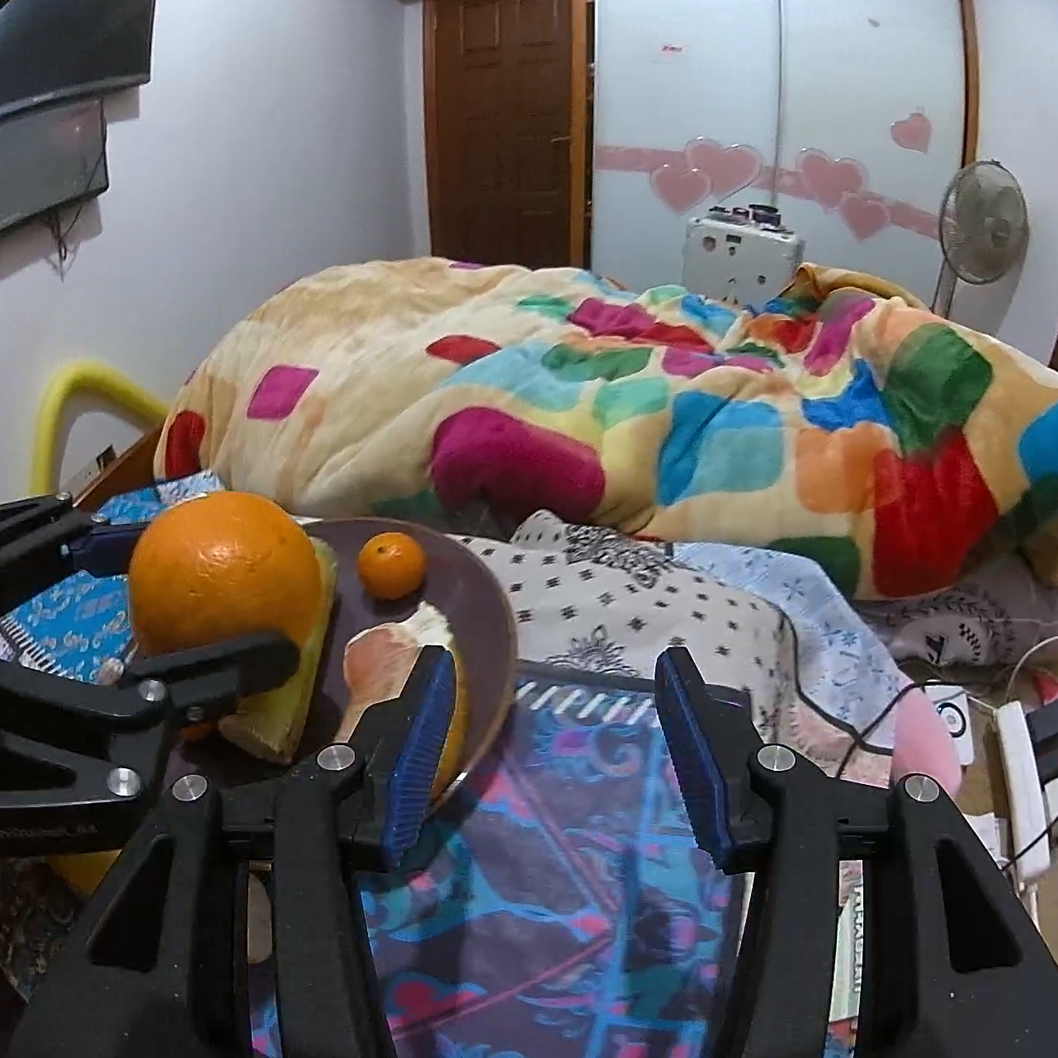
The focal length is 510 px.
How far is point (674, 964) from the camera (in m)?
0.118
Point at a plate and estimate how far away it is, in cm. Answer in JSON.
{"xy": [458, 588], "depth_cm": 23.4}
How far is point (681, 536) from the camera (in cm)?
42.7
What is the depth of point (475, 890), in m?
0.143
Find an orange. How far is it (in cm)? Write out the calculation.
Pixel: (389, 565)
Edge pixels: (376, 534), (406, 595)
Apparent span = √((406 - 376)² + (595 - 534)²) = 68 px
Actual span ≈ 3.2 cm
Distance from the camera = focal length × actual span / apparent span = 510 × 3.2 / 68 = 24.0 cm
